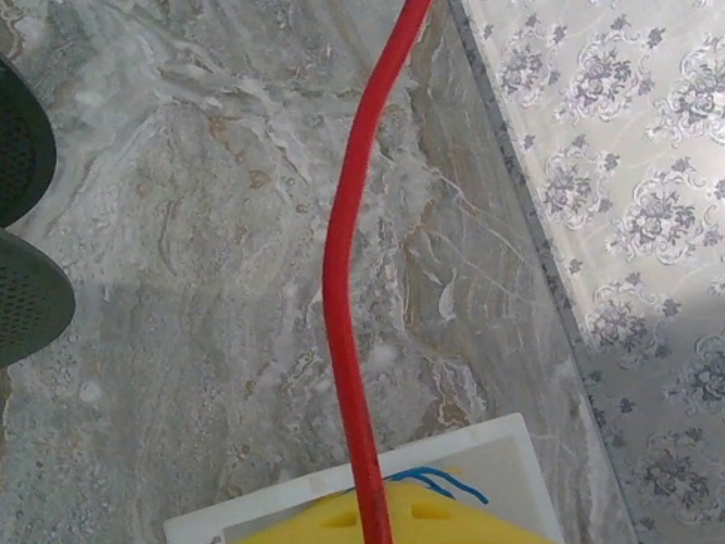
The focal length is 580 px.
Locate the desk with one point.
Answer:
[197, 234]

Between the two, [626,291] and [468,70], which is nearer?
[626,291]

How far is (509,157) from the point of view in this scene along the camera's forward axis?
50.9 centimetres

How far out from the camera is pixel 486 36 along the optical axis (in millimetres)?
539

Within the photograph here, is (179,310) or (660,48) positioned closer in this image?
(179,310)

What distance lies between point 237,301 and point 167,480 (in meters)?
0.107

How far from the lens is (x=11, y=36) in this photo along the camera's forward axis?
35.0cm

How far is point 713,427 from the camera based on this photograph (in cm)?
38.0

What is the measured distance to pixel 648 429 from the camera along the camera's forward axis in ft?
1.386

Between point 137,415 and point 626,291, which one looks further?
point 626,291

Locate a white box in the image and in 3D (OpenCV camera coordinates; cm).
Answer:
[502, 458], at (7.4, 9.8, 30.1)

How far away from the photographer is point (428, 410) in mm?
377

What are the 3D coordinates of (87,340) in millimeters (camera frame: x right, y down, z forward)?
(-144, 36, 304)

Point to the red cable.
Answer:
(343, 280)

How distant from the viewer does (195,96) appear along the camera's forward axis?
1.280 feet

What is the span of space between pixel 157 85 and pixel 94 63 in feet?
0.123

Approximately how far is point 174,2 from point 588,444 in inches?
17.18

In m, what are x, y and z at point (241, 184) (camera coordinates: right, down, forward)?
(-0.078, -0.057, 0.380)

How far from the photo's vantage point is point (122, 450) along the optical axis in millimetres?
292

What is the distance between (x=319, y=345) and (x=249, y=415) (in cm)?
6.2
